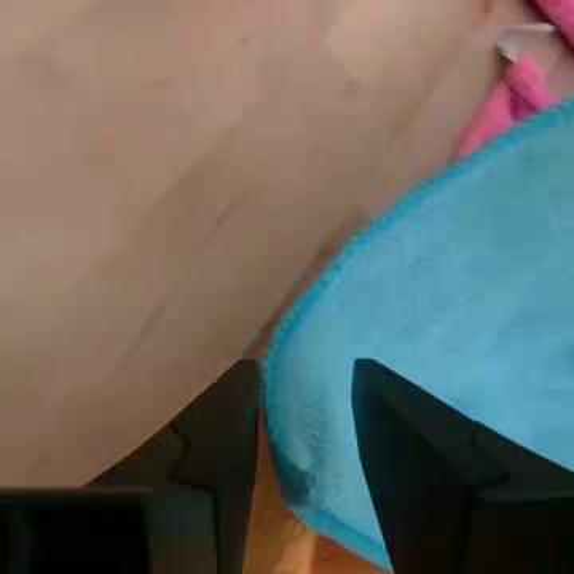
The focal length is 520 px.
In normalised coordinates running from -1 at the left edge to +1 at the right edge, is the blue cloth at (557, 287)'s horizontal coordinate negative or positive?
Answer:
positive
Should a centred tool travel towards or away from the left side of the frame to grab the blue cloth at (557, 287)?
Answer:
away from
